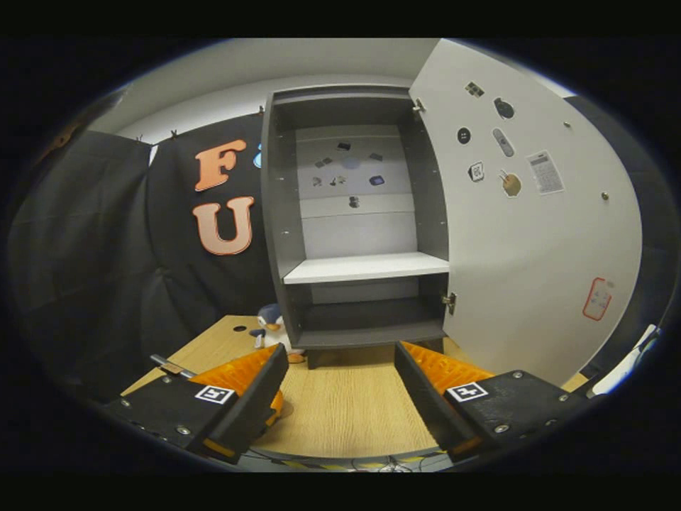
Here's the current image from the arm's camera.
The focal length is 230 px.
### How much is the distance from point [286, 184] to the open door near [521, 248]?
I'd say 56.1 cm.

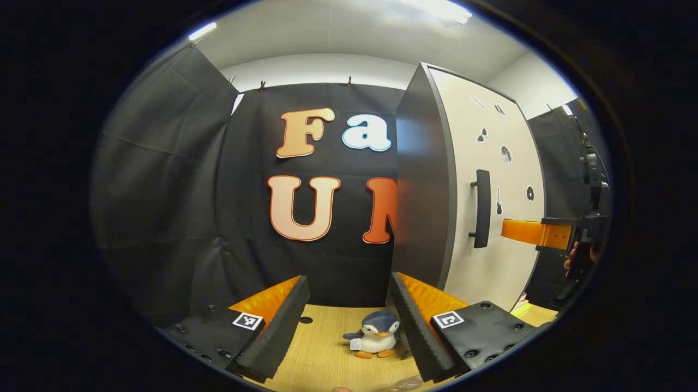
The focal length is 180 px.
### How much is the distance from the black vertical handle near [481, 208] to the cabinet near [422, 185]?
I'd say 16.5 cm.

